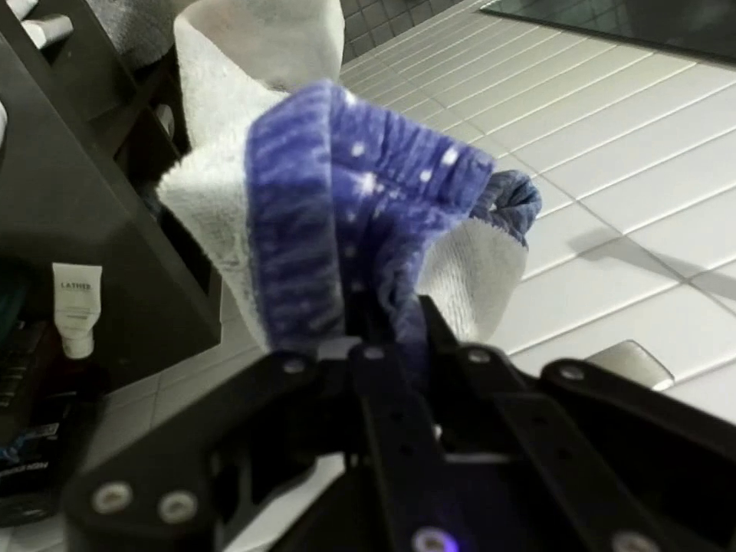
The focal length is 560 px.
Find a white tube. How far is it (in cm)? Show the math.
Pixel: (76, 277)
Opposite edges: (77, 264), (77, 358)
Size in pixels = 358 - 264 = 94 px
Real size ≈ 9.7 cm
Depth = focal length * real size / size in pixels = 560 * 9.7 / 94 = 57.8 cm
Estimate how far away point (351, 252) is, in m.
0.15
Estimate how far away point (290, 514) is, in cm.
38.9
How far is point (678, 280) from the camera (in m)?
0.39
